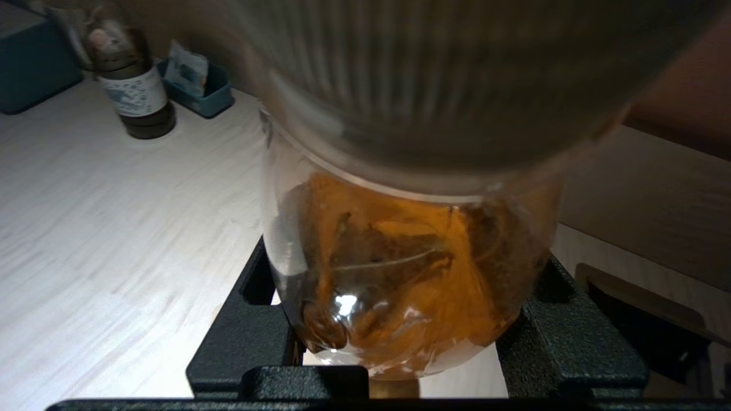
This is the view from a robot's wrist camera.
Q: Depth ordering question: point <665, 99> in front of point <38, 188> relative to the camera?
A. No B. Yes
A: B.
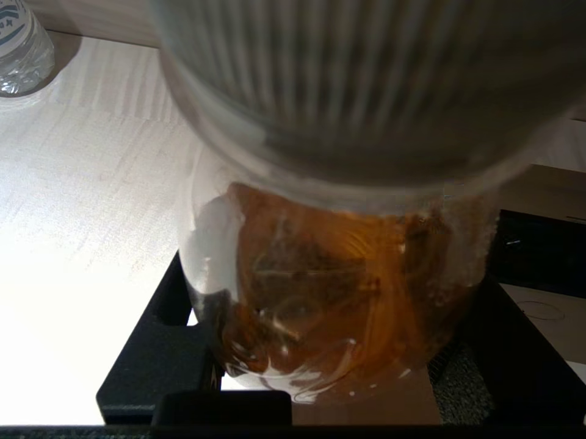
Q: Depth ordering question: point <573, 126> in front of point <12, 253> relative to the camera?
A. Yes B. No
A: B.
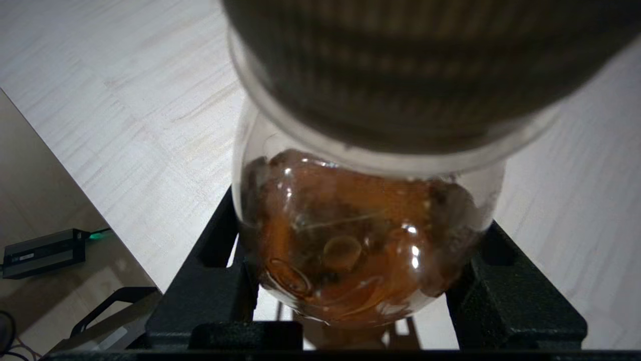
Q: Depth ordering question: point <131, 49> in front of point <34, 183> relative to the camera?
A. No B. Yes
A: B.
